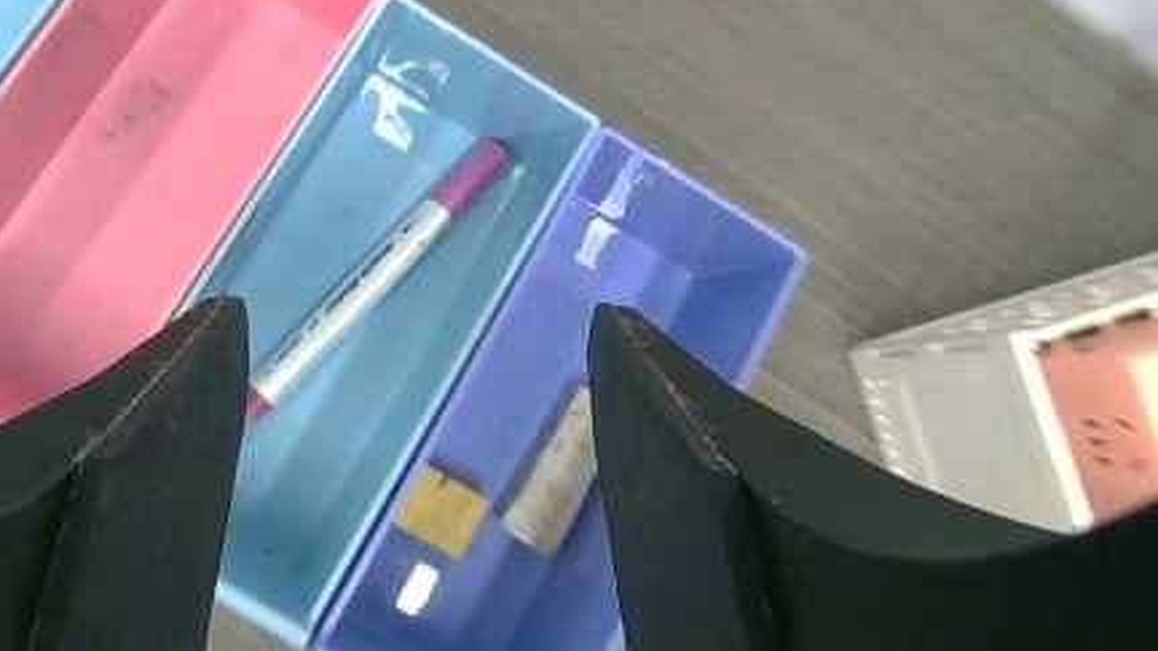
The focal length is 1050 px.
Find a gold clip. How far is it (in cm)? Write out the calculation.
Pixel: (435, 502)
Edges: (426, 541), (460, 480)
Apparent size = √((460 − 426)² + (541 − 480)²) = 70 px
Actual size ≈ 2.2 cm
Depth = focal length × actual size / apparent size = 1050 × 2.2 / 70 = 33.0 cm
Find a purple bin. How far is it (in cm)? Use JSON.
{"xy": [668, 279], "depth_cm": 37.6}
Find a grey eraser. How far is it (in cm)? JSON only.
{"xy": [553, 470], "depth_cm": 34.5}
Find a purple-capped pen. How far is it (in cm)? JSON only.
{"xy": [379, 269], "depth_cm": 35.1}
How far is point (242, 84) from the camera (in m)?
0.364
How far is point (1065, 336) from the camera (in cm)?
36.6
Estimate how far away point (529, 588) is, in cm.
34.8
